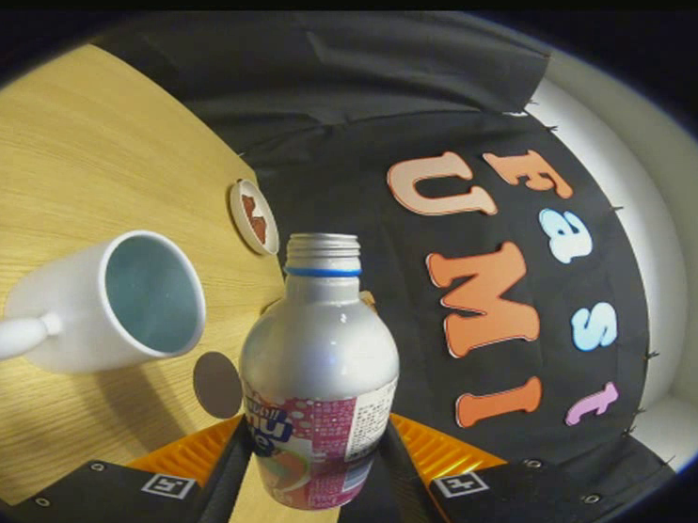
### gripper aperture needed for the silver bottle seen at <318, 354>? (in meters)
0.060 meters

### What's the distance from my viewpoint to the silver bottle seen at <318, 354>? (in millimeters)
101 millimeters

